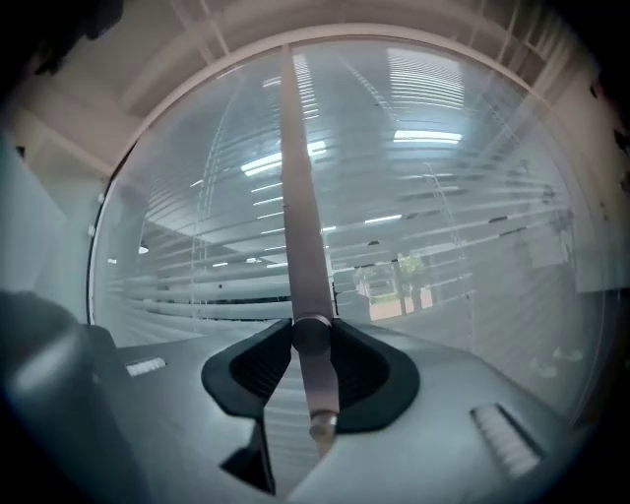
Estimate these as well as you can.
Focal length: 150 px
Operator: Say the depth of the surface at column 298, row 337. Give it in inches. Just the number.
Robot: 4.2
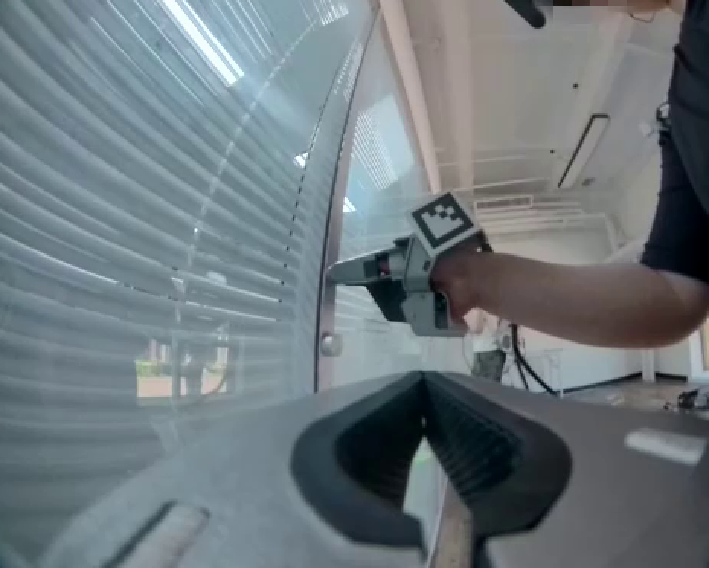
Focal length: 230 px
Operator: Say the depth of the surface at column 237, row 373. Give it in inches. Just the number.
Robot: 8.8
